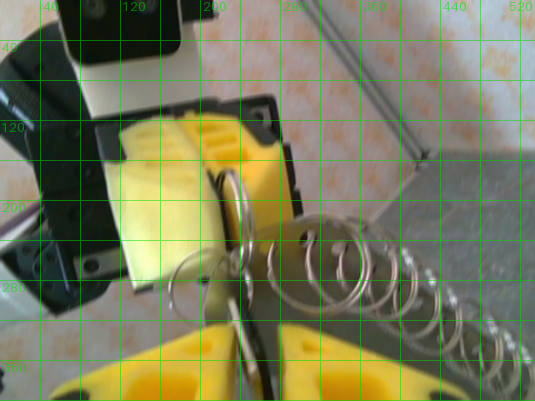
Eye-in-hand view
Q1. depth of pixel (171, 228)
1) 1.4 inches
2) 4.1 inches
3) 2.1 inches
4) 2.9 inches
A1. 2

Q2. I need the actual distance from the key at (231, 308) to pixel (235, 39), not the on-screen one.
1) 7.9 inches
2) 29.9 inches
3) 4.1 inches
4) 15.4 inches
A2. 2

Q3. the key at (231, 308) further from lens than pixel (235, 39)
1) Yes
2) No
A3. 2

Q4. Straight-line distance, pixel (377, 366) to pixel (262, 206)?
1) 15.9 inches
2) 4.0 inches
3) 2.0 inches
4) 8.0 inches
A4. 3

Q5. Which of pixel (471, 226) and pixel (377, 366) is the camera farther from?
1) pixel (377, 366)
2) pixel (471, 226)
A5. 2

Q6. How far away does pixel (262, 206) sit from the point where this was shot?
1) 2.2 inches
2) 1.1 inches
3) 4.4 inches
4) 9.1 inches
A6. 3

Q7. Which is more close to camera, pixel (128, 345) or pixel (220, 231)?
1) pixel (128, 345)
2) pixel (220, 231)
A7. 2

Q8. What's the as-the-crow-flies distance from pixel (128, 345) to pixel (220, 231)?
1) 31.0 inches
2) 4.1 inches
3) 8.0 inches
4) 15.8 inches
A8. 1

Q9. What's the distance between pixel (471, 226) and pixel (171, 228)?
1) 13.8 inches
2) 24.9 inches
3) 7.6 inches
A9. 2

